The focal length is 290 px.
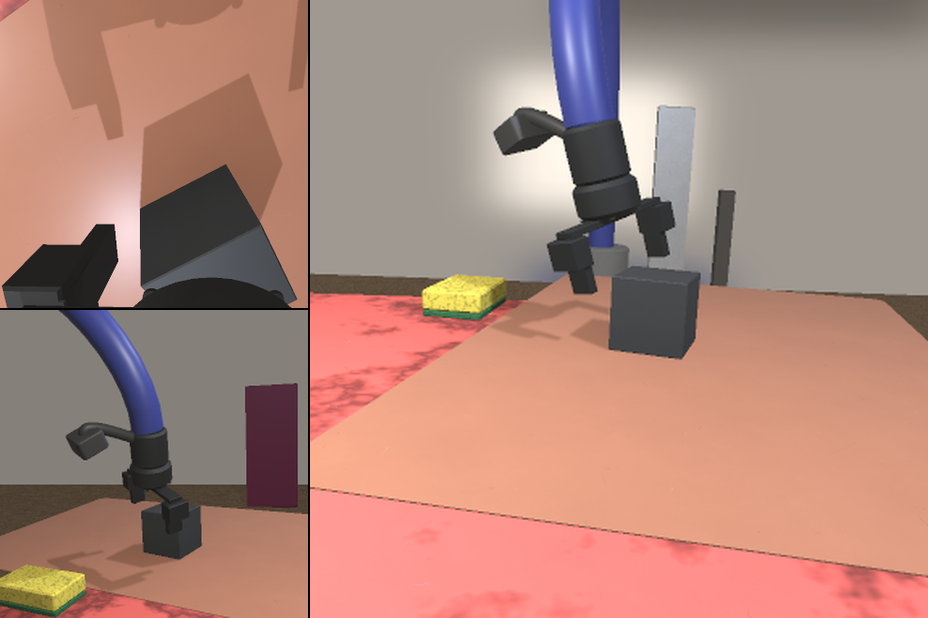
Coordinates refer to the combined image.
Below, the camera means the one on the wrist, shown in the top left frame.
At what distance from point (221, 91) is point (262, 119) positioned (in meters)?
0.032

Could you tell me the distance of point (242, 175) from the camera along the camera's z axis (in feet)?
0.611

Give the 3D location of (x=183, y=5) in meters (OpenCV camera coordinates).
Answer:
(0.015, -0.072, 0.144)

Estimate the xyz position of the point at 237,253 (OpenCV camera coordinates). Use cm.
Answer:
(3.9, 4.6, 13.1)

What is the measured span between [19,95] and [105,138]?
4.6cm

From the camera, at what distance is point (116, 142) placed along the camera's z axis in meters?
0.173

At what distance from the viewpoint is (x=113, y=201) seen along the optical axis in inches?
7.45

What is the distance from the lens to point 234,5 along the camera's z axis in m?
0.144

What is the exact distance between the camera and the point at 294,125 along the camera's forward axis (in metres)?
0.173

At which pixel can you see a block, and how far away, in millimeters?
[208, 237], 138 millimeters

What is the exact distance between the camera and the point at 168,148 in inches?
6.91

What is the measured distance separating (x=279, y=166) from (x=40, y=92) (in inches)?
5.80

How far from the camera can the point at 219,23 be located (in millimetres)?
147

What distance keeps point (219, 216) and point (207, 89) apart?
70 millimetres

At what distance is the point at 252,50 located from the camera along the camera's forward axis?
15.3 centimetres
